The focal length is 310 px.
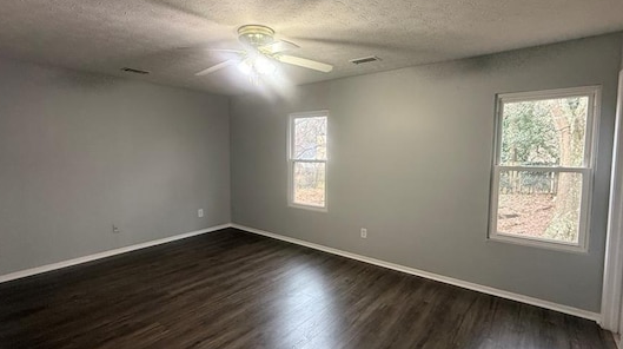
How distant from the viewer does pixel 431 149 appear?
358 cm

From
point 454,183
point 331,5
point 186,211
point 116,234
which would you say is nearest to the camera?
point 331,5

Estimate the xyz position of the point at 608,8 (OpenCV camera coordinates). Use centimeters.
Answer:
(201, -112, 219)

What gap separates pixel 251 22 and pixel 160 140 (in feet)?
9.93

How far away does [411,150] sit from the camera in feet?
12.2

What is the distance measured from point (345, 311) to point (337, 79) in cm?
292

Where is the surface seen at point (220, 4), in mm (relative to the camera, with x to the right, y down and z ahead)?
(-607, -1136, 2079)

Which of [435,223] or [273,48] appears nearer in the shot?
[273,48]

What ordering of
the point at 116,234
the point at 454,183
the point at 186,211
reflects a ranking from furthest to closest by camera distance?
the point at 186,211 → the point at 116,234 → the point at 454,183

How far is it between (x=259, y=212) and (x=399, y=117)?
2.89m

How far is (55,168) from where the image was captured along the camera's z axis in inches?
145

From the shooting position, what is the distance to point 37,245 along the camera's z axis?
11.7 ft

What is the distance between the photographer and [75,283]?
10.8ft

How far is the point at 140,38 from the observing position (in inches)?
106

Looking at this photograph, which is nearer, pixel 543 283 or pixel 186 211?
pixel 543 283

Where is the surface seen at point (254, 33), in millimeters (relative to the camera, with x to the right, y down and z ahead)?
(-442, -1094, 2428)

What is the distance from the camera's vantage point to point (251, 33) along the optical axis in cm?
242

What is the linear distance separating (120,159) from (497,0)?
4.53 meters

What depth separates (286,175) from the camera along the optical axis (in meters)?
5.04

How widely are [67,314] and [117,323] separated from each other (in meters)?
0.53

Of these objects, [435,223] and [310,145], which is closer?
[435,223]

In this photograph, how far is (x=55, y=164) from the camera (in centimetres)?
369

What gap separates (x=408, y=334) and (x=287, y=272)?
1.61 metres
